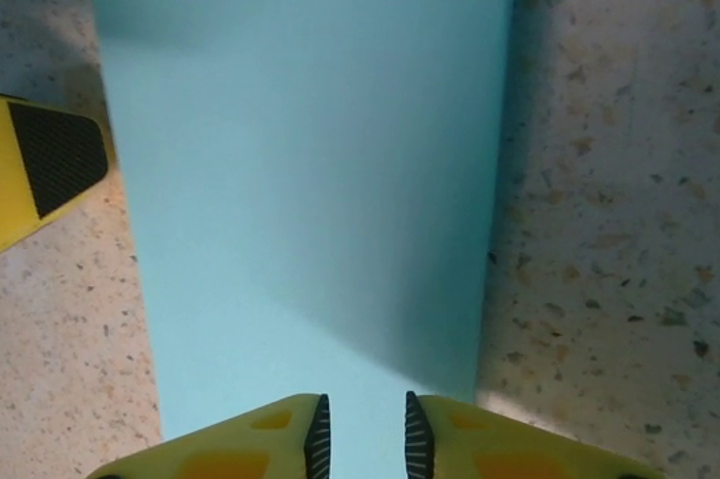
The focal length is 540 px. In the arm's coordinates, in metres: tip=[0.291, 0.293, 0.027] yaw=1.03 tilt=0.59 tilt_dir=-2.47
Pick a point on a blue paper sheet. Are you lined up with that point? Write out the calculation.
Blue paper sheet: pixel (304, 36)
Where the gripper would land: (412, 376)
Gap right in the picture ≈ -0.021 m
Gap up in the picture ≈ 0.064 m
Picture right, in the arm's axes = (cos(yaw), sin(yaw)) = (cos(1.03), sin(1.03)) = (0.515, 0.857)
Picture up, in the arm's axes = (-sin(yaw), cos(yaw)) = (-0.857, 0.515)
Move = gap right × picture right + gap up × picture up = -0.021 × (0.515, 0.857) + 0.064 × (-0.857, 0.515) = (-0.066, 0.015) m
Goal = tip + move = (0.291, 0.293) + (-0.066, 0.015) = (0.225, 0.308) m
Distance to move = √((-0.066)² + 0.015²) = 0.068 m
Lined up (within 0.02 m)? 0.068 ≥ 0.02, so no
